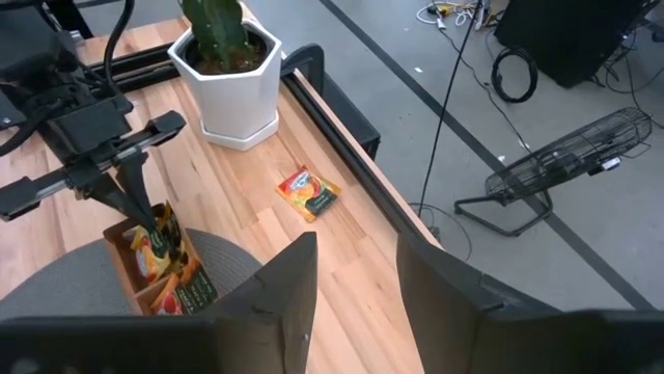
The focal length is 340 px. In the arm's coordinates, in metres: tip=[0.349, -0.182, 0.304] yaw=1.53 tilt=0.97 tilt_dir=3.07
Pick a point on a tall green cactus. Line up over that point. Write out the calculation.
Tall green cactus: at (213, 15)
Where the gripper would land: (326, 370)
Gap right in the image ≈ -0.141 m
Gap up in the image ≈ 0.331 m
Image right, in the arm's axes = (cos(yaw), sin(yaw)) = (cos(1.53), sin(1.53)) = (0.041, 0.999)
Image up, in the arm's axes = (-sin(yaw), cos(yaw)) = (-0.999, 0.041)
Move = gap right × image right + gap up × image up = -0.141 × (0.041, 0.999) + 0.331 × (-0.999, 0.041) = (-0.336, -0.127) m
New position = tip + move = (0.349, -0.182) + (-0.336, -0.127) = (0.013, -0.309) m
Distance to move = √((-0.336)² + (-0.127)²) = 0.359 m
Lined up to begin with (within 0.02 m)? 0.359 ≥ 0.02, so no
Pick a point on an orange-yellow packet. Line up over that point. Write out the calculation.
Orange-yellow packet: at (307, 191)
Where the gripper would land: (326, 370)
Gap right in the image ≈ -0.030 m
Gap up in the image ≈ 0.226 m
Image right, in the arm's axes = (cos(yaw), sin(yaw)) = (cos(1.53), sin(1.53)) = (0.041, 0.999)
Image up, in the arm's axes = (-sin(yaw), cos(yaw)) = (-0.999, 0.041)
Move = gap right × image right + gap up × image up = -0.030 × (0.041, 0.999) + 0.226 × (-0.999, 0.041) = (-0.227, -0.021) m
New position = tip + move = (0.349, -0.182) + (-0.227, -0.021) = (0.122, -0.203) m
Distance to move = √((-0.227)² + (-0.021)²) = 0.228 m
Lined up to begin with (within 0.02 m)? 0.228 ≥ 0.02, so no
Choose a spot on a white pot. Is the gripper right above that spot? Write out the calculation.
White pot: at (236, 98)
Where the gripper would land: (326, 370)
Gap right in the image ≈ -0.125 m
Gap up in the image ≈ 0.298 m
Image right, in the arm's axes = (cos(yaw), sin(yaw)) = (cos(1.53), sin(1.53)) = (0.041, 0.999)
Image up, in the arm's axes = (-sin(yaw), cos(yaw)) = (-0.999, 0.041)
Move = gap right × image right + gap up × image up = -0.125 × (0.041, 0.999) + 0.298 × (-0.999, 0.041) = (-0.303, -0.113) m
New position = tip + move = (0.349, -0.182) + (-0.303, -0.113) = (0.046, -0.295) m
Distance to move = √((-0.303)² + (-0.113)²) = 0.323 m
Lined up (within 0.02 m)? 0.323 ≥ 0.02, so no
